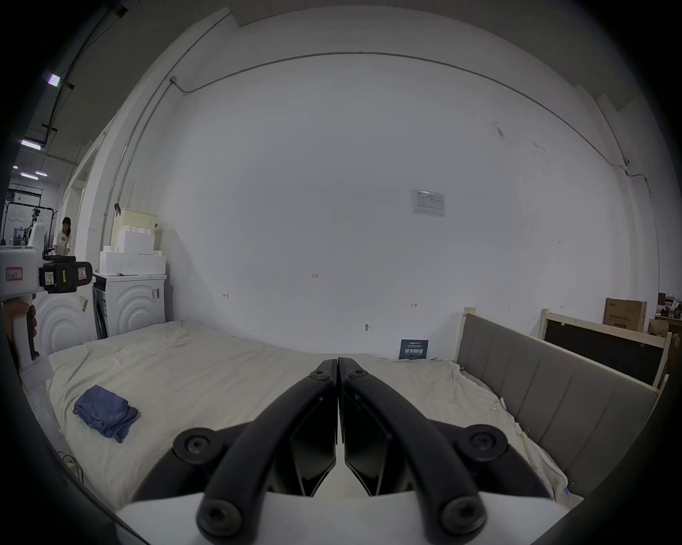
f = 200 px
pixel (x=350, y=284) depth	118 centimetres
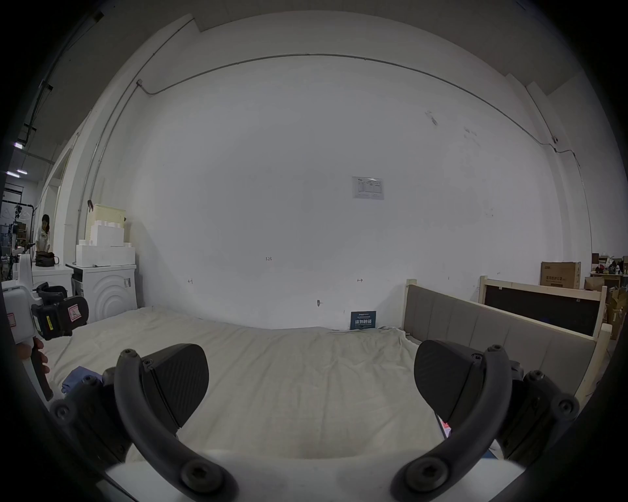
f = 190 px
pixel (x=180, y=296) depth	119 centimetres
